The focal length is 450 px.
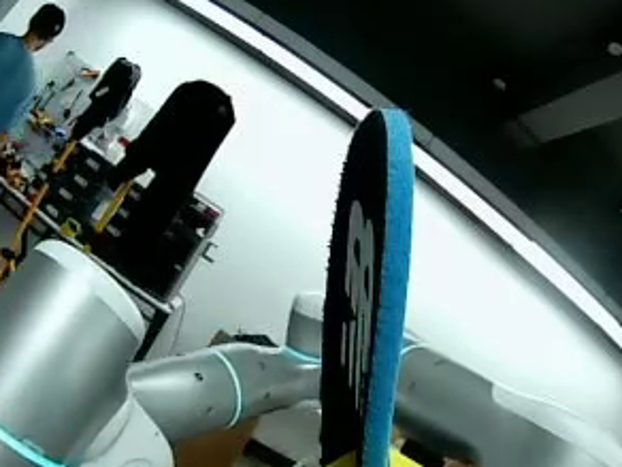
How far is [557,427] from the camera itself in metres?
0.285

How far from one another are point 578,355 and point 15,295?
172.34 inches

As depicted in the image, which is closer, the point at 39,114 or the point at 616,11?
the point at 616,11

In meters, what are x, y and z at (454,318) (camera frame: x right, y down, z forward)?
(1.126, 0.665, 3.368)

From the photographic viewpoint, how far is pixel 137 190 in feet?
8.828

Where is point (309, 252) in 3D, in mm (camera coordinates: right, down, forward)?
(-8, 137, 3241)

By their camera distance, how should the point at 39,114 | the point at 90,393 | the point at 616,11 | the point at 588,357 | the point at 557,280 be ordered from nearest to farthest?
the point at 90,393 < the point at 616,11 < the point at 39,114 < the point at 557,280 < the point at 588,357

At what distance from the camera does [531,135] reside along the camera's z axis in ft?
9.281

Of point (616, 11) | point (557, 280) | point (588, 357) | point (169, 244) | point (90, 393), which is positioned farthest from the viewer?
point (588, 357)

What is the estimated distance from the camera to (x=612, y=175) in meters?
2.901

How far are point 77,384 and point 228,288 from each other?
294.9 centimetres

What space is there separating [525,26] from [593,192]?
1.623m

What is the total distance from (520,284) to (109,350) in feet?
12.408

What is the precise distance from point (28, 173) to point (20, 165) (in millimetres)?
91

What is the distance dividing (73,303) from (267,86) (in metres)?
3.335

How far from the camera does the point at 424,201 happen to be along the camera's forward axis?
3431mm

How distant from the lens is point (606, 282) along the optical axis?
3181 mm

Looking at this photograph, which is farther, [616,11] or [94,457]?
[616,11]

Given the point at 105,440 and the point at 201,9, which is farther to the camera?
the point at 201,9

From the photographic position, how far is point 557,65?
7.926 feet

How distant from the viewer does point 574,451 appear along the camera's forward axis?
0.264 m

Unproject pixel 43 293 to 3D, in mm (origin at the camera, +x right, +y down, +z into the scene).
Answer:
(-153, 29, 222)

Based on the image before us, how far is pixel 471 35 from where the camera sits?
2754 mm
